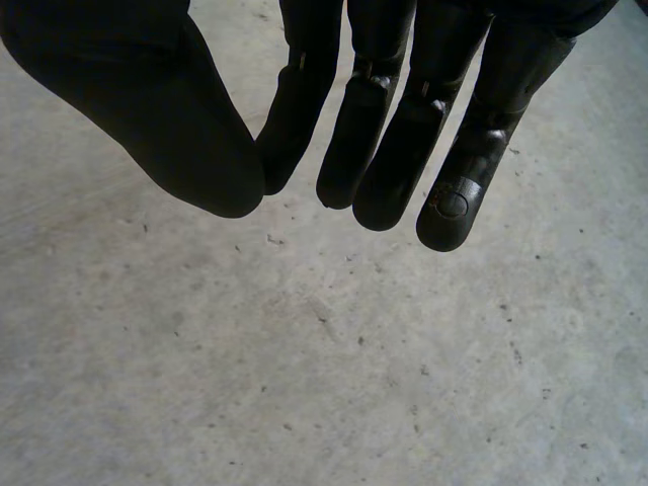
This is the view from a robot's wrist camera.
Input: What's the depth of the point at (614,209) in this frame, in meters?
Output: Roughly 0.813 m.
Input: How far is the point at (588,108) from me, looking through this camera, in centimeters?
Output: Depth: 87.6 cm.
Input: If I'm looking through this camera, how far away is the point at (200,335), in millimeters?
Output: That's 517 mm.
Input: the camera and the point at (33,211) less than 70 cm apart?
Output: yep
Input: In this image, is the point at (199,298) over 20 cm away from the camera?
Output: yep
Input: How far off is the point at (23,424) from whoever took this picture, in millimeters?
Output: It's 438 mm away.
